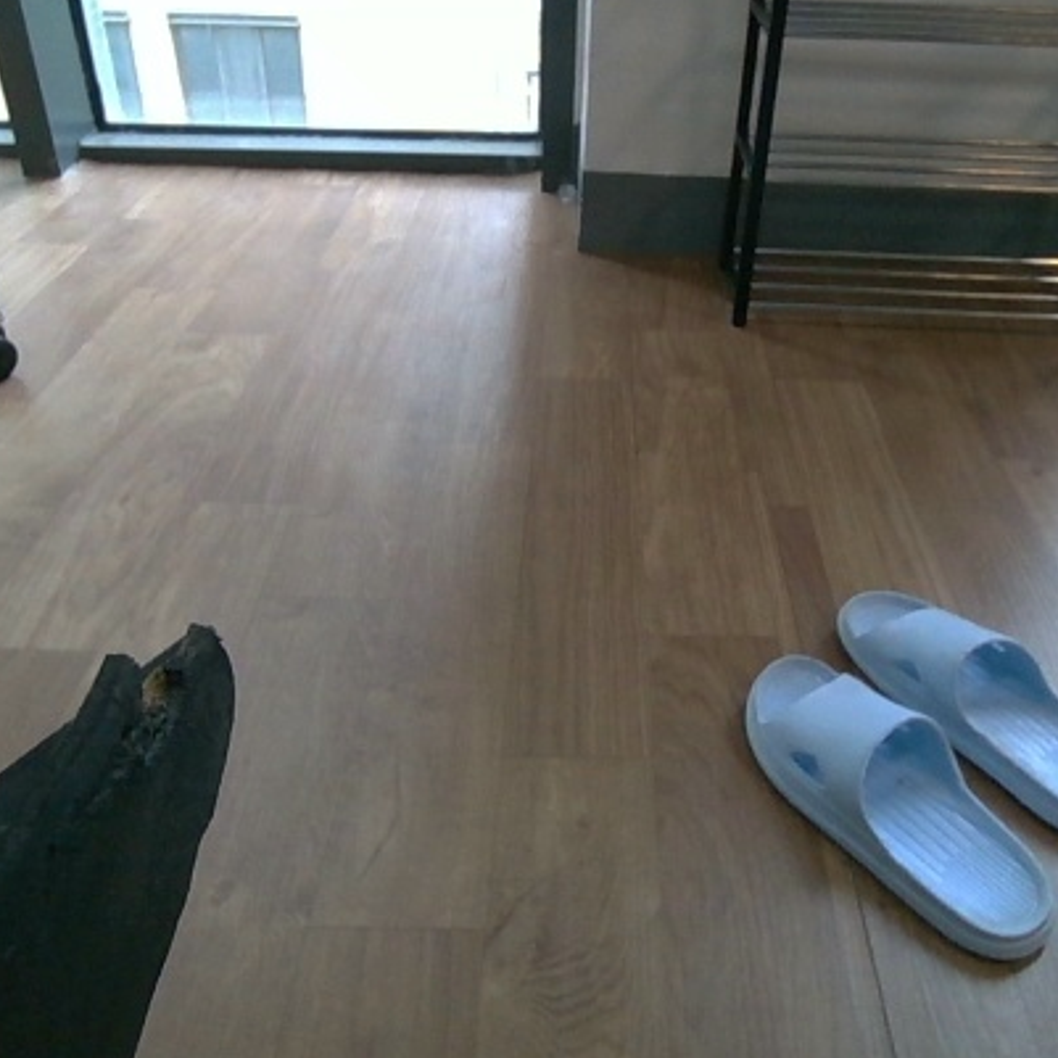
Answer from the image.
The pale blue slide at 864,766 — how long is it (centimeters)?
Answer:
22.8 cm
